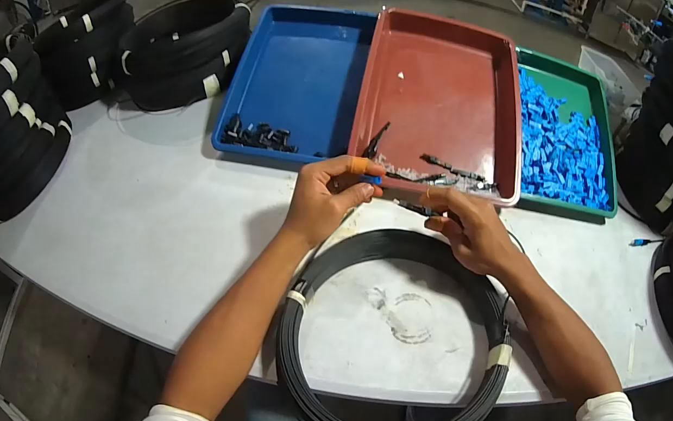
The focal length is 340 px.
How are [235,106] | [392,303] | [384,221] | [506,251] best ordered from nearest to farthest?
[506,251]
[392,303]
[384,221]
[235,106]

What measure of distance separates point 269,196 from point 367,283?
193 millimetres

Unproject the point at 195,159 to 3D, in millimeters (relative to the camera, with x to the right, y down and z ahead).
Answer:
(-236, -83, 521)

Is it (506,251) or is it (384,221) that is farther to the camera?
(384,221)

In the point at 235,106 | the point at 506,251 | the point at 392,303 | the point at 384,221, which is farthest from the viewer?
the point at 235,106

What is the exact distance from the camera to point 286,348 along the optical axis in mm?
319

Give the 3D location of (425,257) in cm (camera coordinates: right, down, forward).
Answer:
(11.4, 6.2, 41.9)

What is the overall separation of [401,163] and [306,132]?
0.530 feet

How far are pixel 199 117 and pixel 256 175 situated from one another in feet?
0.631

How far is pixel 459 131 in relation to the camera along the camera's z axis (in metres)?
0.525

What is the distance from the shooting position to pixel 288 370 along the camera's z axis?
12.07 inches

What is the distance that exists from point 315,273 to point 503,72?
48.0 centimetres

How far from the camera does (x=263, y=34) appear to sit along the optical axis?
0.566 metres

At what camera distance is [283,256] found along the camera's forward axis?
35.0cm

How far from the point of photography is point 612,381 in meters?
0.247

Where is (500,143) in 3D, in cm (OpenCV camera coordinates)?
(27.1, -11.0, 50.1)

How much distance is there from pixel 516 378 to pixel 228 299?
346 mm

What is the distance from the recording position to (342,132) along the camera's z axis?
535mm

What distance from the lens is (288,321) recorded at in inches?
13.28

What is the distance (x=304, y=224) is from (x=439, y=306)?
197 millimetres

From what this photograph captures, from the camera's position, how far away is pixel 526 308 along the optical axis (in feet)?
1.090

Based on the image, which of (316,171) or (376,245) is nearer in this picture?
(316,171)
